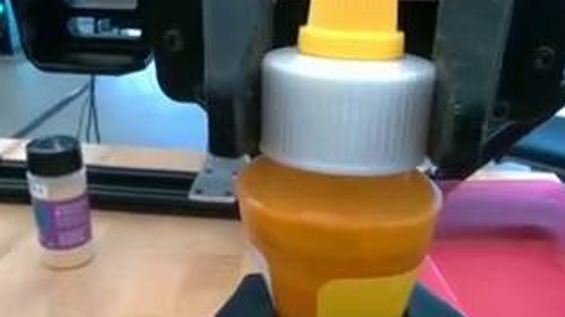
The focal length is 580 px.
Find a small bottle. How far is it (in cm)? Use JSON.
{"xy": [60, 188], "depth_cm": 48.0}
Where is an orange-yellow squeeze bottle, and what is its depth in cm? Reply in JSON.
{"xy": [338, 197], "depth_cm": 7.8}
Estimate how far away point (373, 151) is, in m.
0.076
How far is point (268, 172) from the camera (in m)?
0.084
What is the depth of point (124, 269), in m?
0.512
